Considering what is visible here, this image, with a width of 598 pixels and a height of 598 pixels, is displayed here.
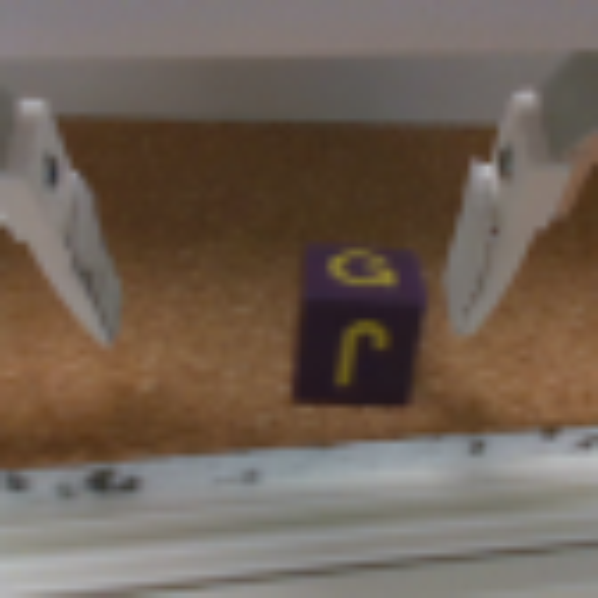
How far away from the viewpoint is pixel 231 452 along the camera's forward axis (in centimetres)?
19.5

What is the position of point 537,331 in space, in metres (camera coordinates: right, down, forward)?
(0.079, 0.011, 0.256)

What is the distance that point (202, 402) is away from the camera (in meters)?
0.21

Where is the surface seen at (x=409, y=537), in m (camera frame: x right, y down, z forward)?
(0.026, 0.060, 0.189)

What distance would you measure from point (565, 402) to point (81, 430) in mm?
137

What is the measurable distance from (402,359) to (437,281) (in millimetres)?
86

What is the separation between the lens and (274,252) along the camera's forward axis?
298 mm

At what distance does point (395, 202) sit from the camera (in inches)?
14.00

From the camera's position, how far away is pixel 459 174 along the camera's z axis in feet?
1.31

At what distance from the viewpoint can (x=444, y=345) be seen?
24.4cm

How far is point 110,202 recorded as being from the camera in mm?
332

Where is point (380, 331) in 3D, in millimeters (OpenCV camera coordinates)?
(20, 8, 201)

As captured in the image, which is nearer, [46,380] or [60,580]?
[60,580]

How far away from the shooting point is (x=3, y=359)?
8.73 inches

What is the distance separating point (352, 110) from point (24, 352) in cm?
30.1

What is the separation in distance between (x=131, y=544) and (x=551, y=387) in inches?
5.07

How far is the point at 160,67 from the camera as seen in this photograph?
17.23 inches

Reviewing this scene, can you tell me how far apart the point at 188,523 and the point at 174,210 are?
0.17 metres

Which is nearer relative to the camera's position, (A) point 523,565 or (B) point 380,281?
(A) point 523,565

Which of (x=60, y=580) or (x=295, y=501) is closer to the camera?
(x=60, y=580)

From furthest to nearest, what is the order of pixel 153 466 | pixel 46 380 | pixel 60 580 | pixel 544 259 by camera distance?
1. pixel 544 259
2. pixel 46 380
3. pixel 153 466
4. pixel 60 580

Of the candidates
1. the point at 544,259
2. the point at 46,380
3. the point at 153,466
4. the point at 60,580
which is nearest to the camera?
the point at 60,580

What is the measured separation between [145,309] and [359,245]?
0.10m
